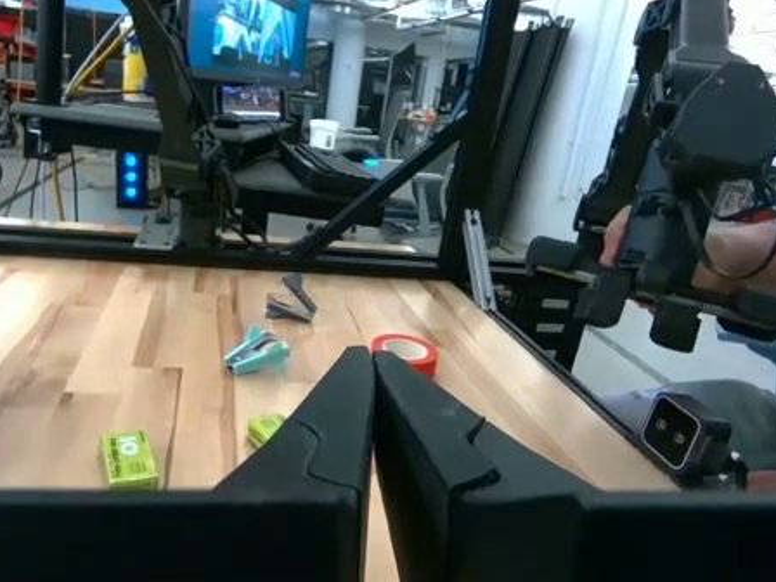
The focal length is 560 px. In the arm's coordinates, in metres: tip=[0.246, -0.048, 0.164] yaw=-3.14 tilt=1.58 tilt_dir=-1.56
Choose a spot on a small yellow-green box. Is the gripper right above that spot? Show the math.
Small yellow-green box: at (125, 446)
Where the gripper would land: below the image
Offset right in the image ≈ -0.117 m
Offset up in the image ≈ 0.208 m
Image right, in the arm's axes = (cos(yaw), sin(yaw)) = (cos(-3.14), sin(-3.14)) = (-1.000, -0.002)
Image up, in the arm's axes = (-sin(yaw), cos(yaw)) = (0.002, -1.000)
Move = offset right · image right + offset up · image up = -0.117 · (-1.000, -0.002) + 0.208 · (0.002, -1.000) = (0.117, -0.208) m
Target = tip + move = (0.246, -0.048) + (0.117, -0.208) = (0.363, -0.256) m
Distance to move = √(0.117² + (-0.208)²) = 0.239 m
Lined up (within 0.02 m)? 0.239 ≥ 0.02, so no
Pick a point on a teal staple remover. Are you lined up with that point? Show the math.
Teal staple remover: at (264, 350)
Where the gripper would land: below the image
Offset right in the image ≈ -0.041 m
Offset up in the image ≈ 0.369 m
Image right, in the arm's axes = (cos(yaw), sin(yaw)) = (cos(-3.14), sin(-3.14)) = (-1.000, -0.002)
Image up, in the arm's axes = (-sin(yaw), cos(yaw)) = (0.002, -1.000)
Move = offset right · image right + offset up · image up = -0.041 · (-1.000, -0.002) + 0.369 · (0.002, -1.000) = (0.042, -0.369) m
Target = tip + move = (0.246, -0.048) + (0.042, -0.369) = (0.288, -0.417) m
Distance to move = √(0.042² + (-0.369)²) = 0.371 m
Lined up (within 0.02 m)? 0.371 ≥ 0.02, so no
